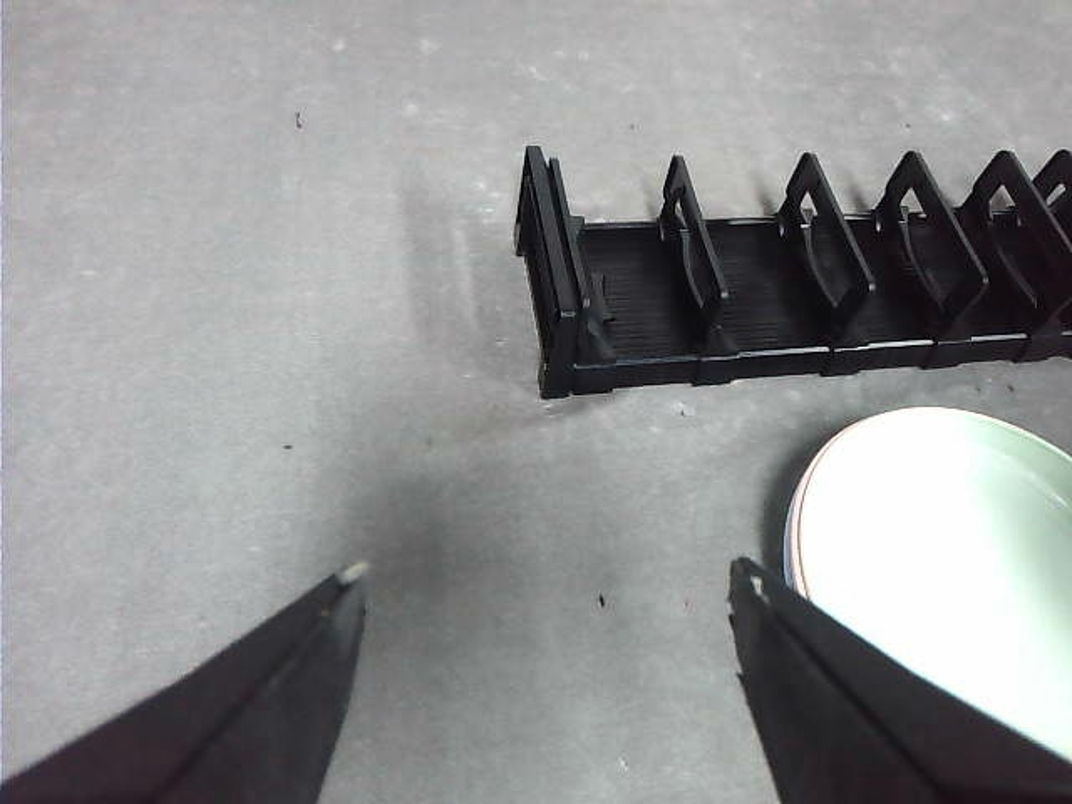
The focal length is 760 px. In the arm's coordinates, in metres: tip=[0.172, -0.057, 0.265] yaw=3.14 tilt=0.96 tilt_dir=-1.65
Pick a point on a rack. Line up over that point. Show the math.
Rack: at (679, 297)
Spot straight below the gripper: (486, 794)
Gap right in the picture ≈ 0.106 m
Gap up in the picture ≈ 0.273 m
Picture right, in the arm's axes = (cos(yaw), sin(yaw)) = (cos(3.14), sin(3.14)) = (-1.000, 0.002)
Picture up, in the arm's axes = (-sin(yaw), cos(yaw)) = (-0.002, -1.000)
Move = gap right × picture right + gap up × picture up = 0.106 × (-1.000, 0.002) + 0.273 × (-0.002, -1.000) = (-0.107, -0.273) m
Target = tip + move = (0.172, -0.057) + (-0.107, -0.273) = (0.065, -0.330) m
Distance to move = √((-0.107)² + (-0.273)²) = 0.293 m
Lined up already (within 0.02 m)? 0.293 ≥ 0.02, so no
